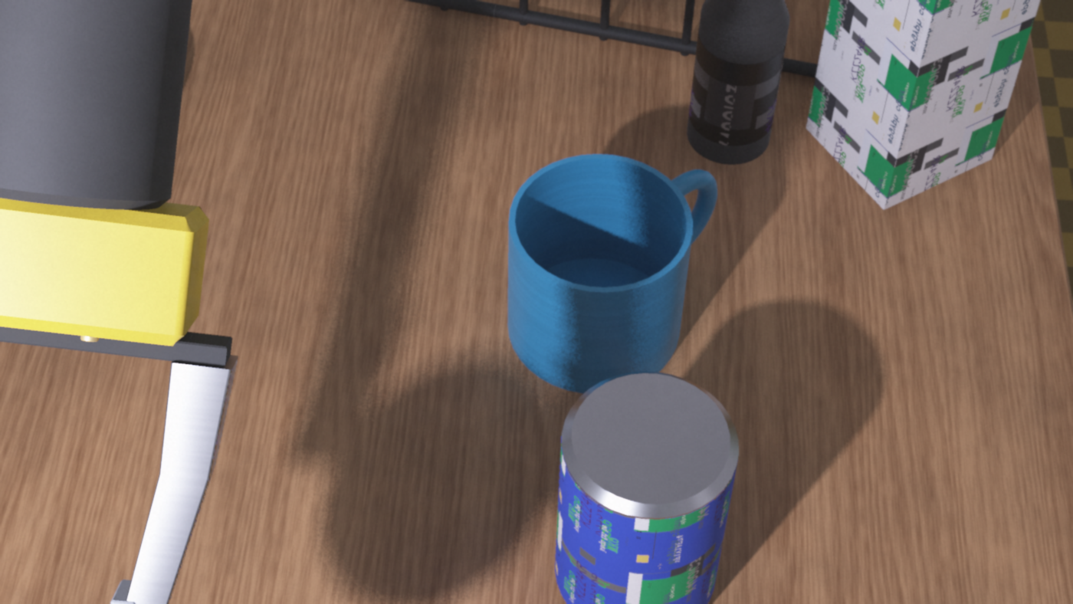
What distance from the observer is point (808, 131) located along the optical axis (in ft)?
3.381

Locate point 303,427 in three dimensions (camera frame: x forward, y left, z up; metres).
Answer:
(0.898, 0.113, -0.061)

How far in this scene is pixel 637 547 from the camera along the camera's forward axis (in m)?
0.763

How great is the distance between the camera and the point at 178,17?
1.686 feet

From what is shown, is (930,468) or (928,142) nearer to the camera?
(930,468)

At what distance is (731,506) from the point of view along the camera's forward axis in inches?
34.41

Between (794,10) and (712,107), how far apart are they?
141 millimetres

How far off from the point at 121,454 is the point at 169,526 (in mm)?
366

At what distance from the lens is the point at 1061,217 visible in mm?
1907

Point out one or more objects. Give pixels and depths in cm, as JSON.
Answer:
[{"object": "can", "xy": [644, 492], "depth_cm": 74.7}]

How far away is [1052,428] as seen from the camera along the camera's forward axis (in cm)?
90.6

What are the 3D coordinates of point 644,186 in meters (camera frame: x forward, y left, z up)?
(0.910, -0.054, 0.057)

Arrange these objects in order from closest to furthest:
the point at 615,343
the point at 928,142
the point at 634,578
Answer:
1. the point at 634,578
2. the point at 615,343
3. the point at 928,142

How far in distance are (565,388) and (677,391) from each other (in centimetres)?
14.2

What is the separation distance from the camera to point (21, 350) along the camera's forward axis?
924 millimetres

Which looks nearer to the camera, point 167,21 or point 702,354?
point 167,21

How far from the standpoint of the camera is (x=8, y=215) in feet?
1.658

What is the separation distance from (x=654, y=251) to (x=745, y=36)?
0.392ft
